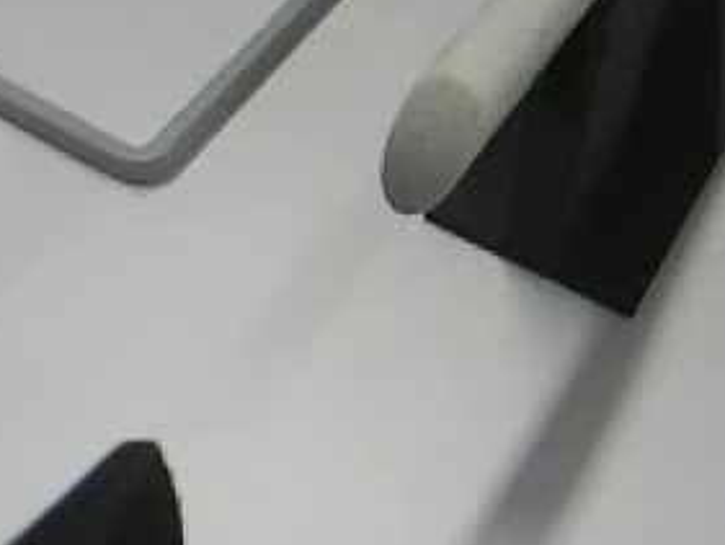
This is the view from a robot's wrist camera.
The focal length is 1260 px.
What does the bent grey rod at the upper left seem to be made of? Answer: It seems to be made of metal.
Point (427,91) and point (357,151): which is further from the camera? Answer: point (357,151)
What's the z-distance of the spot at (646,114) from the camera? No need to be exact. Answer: 17 inches
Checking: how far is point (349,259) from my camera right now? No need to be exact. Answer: 17 inches
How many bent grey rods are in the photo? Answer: One
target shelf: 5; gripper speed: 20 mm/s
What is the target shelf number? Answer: 5
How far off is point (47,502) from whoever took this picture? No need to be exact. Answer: 15 inches
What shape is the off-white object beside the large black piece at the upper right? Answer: It is a long cylinder with a rounded end face.
